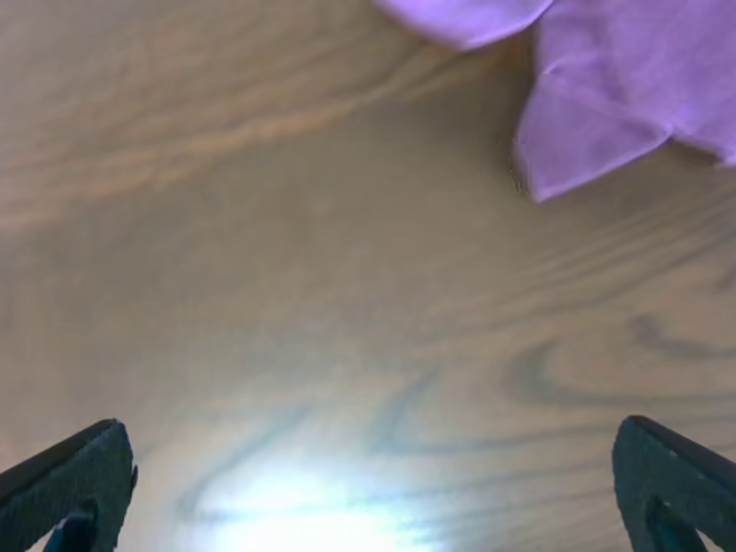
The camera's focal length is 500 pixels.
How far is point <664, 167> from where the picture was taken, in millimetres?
307 mm

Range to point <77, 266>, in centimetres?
35.7 cm

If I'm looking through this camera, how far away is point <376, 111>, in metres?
0.339 m

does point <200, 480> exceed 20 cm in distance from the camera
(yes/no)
yes

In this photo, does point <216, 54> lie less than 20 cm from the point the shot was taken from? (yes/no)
no

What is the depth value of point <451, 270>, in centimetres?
31.8 cm

